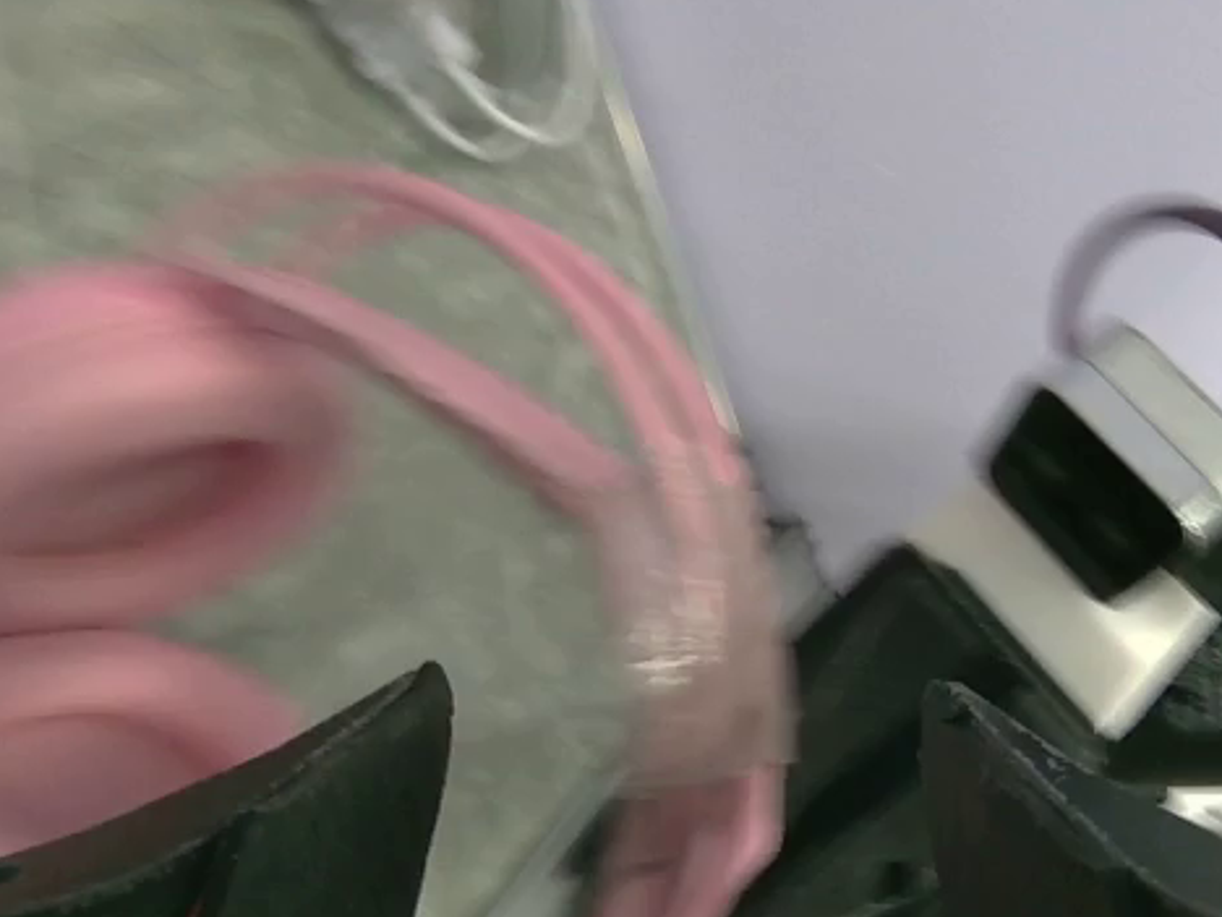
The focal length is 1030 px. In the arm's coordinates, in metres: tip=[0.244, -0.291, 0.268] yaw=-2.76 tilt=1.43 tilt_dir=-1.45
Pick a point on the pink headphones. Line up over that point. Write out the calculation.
Pink headphones: at (116, 432)
Spot straight below the gripper: (56, 789)
Gap right in the image ≈ -0.041 m, after correcting for the viewing angle (in raw pixels, the point is right of the landing spot)
Gap up in the image ≈ 0.051 m
Image right, in the arm's axes = (cos(yaw), sin(yaw)) = (cos(-2.76), sin(-2.76)) = (-0.928, -0.372)
Image up, in the arm's axes = (-sin(yaw), cos(yaw)) = (0.372, -0.928)
Move = gap right · image right + gap up · image up = -0.041 · (-0.928, -0.372) + 0.051 · (0.372, -0.928) = (0.057, -0.032) m
Goal = tip + move = (0.244, -0.291) + (0.057, -0.032) = (0.301, -0.323) m
Distance to move = √(0.057² + (-0.032)²) = 0.065 m
Lined up before moving (within 0.02 m)? 0.065 ≥ 0.02, so no
